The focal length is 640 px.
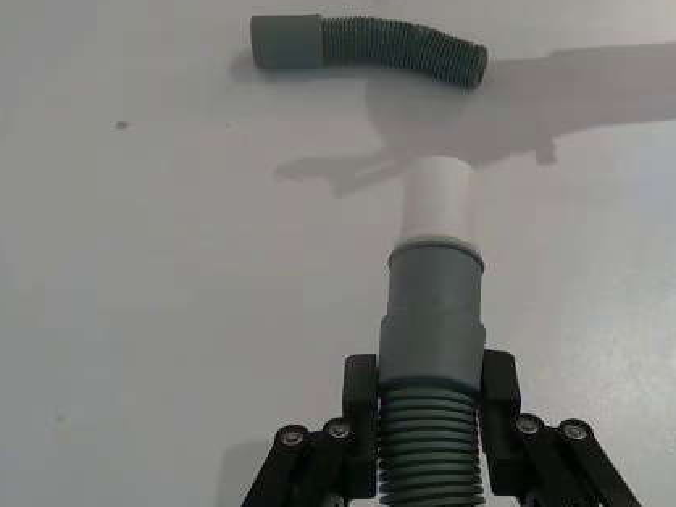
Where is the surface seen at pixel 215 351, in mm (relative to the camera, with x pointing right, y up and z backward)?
(-49, -40, -262)

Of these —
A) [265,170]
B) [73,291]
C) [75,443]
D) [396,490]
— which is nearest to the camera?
[396,490]

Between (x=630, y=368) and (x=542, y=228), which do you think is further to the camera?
(x=542, y=228)

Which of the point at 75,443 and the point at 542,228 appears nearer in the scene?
the point at 75,443

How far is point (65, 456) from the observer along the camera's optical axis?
231mm

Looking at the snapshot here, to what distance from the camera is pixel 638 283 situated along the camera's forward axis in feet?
0.938

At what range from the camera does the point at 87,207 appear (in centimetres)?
29.9

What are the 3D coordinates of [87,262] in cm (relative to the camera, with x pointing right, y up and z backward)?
(-10.5, -0.4, -28.1)

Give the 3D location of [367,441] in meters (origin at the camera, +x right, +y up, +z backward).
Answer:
(0.007, -0.044, -0.145)

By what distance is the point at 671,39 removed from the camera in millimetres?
371

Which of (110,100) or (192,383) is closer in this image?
(192,383)

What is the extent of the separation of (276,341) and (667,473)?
0.555ft

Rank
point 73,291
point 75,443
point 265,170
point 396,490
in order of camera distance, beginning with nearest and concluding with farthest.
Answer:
point 396,490 < point 75,443 < point 73,291 < point 265,170

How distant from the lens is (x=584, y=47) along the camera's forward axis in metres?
0.371

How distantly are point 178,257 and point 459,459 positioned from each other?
7.03 inches

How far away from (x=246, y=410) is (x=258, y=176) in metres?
0.122

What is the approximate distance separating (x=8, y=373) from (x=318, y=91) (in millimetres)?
207

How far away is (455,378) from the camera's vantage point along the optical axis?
15.2 cm

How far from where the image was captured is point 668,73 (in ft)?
1.170

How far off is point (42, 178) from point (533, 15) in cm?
28.9

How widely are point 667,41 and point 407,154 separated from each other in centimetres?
18.2

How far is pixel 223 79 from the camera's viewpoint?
358mm

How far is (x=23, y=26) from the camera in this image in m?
0.366
